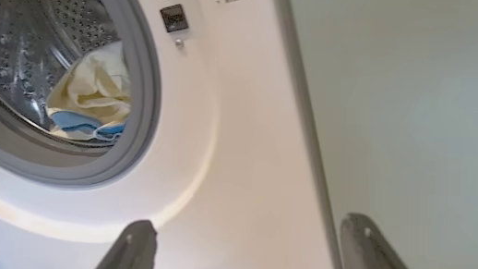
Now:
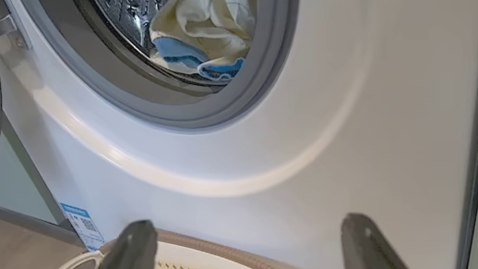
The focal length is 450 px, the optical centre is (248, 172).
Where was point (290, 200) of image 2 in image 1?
[190, 226]
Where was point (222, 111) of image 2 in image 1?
[117, 163]
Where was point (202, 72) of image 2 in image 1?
[98, 136]
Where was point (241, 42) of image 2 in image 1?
[128, 107]
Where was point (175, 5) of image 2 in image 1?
[66, 84]
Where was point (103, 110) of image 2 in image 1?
[13, 184]
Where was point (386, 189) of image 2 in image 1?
[259, 199]
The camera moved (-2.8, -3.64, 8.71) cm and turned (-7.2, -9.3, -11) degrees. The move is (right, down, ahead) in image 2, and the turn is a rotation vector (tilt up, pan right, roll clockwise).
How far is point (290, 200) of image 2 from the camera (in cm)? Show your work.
In image 1: (190, 226)
Lens distortion: small
Corrected for the turn = (190, 226) rotated by (7.2, 9.3, 11) degrees = (259, 164)
Parallax in y = 164 − 200 = -36 px
Pixels from centre = 164 − 172 = -8 px
Depth = (focal length × move down − pixels from centre × move ahead) / parallax = (450 × (-3.64) − (-8) × 8.71) / (-36) = (-1638 − (-69.68)) / (-36) = -1568.32 / (-36) = 43.6 cm
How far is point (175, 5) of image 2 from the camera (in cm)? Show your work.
In image 1: (66, 84)
Lens distortion: small
Corrected for the turn = (66, 84) rotated by (7.2, 9.3, 11) degrees = (166, 3)
Parallax in x = 166 − 175 = -9 px, too small to triangulate
Depth ≈ 53.7 cm
